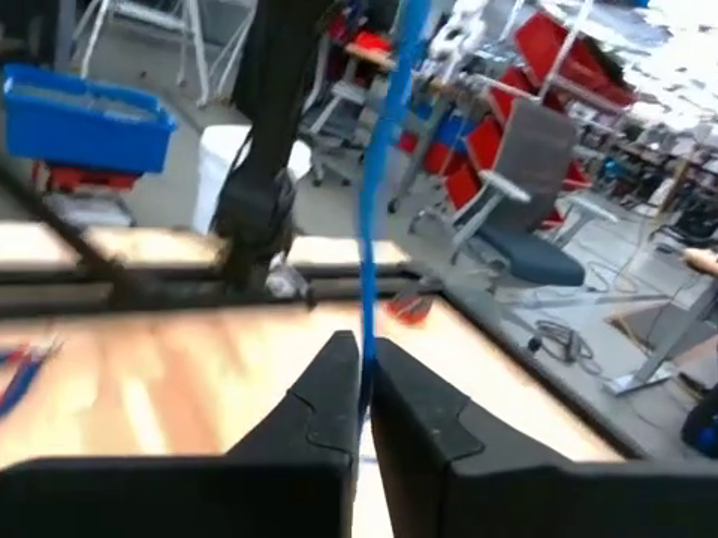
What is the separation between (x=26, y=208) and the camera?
0.376 meters

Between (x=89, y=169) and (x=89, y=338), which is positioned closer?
(x=89, y=338)

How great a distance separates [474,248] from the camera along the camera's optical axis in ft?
7.449

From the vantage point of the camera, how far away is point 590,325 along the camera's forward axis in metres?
3.173

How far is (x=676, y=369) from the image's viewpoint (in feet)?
9.659

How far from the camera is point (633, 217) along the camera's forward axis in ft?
16.464

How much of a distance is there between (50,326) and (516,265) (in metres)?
1.882

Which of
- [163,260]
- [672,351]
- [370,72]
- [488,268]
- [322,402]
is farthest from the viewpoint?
[370,72]

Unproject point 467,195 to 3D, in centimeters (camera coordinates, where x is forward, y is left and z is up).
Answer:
(308.9, -66.7, 46.2)

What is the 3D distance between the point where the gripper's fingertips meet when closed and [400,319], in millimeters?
599

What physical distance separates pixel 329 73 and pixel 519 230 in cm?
203.5

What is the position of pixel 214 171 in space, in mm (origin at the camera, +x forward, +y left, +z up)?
(1624, 497, 336)

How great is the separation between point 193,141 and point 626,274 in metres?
3.629

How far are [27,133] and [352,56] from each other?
2864 millimetres

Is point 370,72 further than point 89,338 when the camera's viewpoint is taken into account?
Yes

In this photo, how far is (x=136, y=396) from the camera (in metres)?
0.404

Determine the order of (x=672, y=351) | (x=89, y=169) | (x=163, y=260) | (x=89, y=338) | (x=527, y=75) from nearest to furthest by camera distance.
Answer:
1. (x=89, y=338)
2. (x=163, y=260)
3. (x=89, y=169)
4. (x=672, y=351)
5. (x=527, y=75)

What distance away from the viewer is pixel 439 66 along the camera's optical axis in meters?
3.305

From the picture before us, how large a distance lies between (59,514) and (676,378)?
11.422 ft

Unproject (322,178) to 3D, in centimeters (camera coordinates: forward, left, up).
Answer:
(362.1, 28.3, 67.8)

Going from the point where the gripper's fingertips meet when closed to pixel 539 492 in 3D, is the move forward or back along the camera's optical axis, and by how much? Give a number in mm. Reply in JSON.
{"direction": "back", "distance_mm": 67}

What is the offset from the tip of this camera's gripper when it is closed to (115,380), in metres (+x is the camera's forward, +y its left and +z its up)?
(0.301, 0.217, -0.080)

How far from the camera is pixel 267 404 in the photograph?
45.9 cm

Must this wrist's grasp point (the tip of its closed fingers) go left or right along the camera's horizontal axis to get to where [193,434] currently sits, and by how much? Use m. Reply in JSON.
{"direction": "left", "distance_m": 0.141}

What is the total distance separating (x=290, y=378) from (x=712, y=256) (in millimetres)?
2337

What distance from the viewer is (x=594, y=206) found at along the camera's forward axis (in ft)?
7.887

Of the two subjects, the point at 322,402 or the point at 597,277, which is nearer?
the point at 322,402
